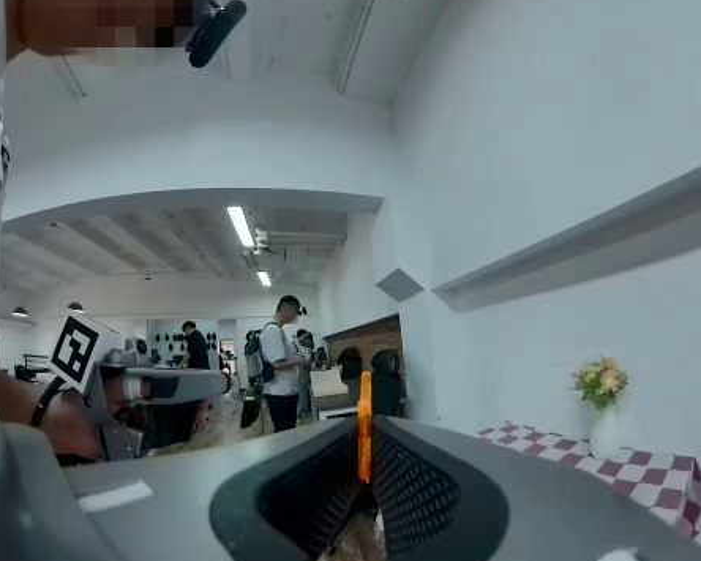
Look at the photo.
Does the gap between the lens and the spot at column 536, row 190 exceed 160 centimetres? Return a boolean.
false

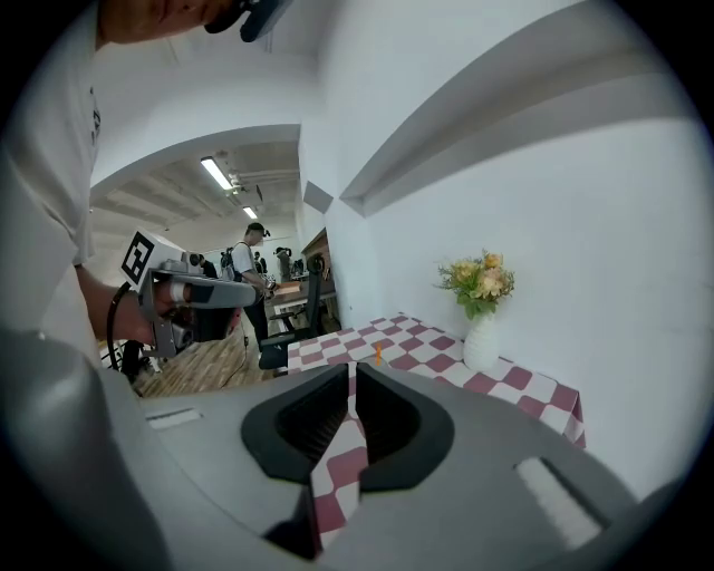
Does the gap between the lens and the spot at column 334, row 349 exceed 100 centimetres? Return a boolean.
false

